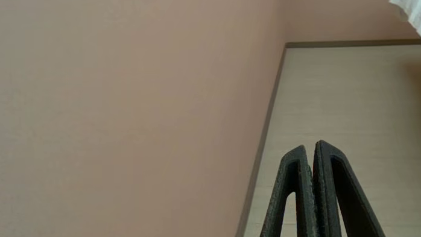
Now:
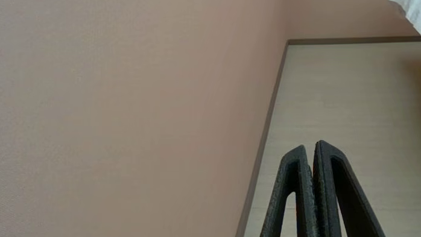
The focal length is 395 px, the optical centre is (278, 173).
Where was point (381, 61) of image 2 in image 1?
[382, 65]
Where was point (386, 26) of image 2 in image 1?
[387, 29]
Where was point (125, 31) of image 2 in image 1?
[96, 46]
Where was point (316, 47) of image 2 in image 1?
[315, 50]
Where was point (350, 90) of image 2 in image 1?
[350, 95]
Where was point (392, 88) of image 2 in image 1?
[393, 94]
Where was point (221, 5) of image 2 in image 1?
[213, 11]
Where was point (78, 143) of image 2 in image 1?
[30, 185]
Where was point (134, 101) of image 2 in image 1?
[107, 125]
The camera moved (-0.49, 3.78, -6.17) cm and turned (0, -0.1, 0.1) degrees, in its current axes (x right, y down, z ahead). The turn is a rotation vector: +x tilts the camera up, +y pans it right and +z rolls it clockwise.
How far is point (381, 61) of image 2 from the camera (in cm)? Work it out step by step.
Same point in image 1: (382, 65)
Lens distortion: small
Corrected for the turn = (382, 65) rotated by (0, 0.1, -0.1) degrees = (383, 65)
Disparity in y = 65 - 61 = 4 px, too small to triangulate
Depth: about 244.7 cm
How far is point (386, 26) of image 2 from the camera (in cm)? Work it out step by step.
Same point in image 1: (387, 29)
Lens distortion: small
Corrected for the turn = (387, 29) rotated by (0, 0.1, -0.1) degrees = (387, 29)
Disparity in y = 29 - 26 = 3 px, too small to triangulate
Depth: about 279.1 cm
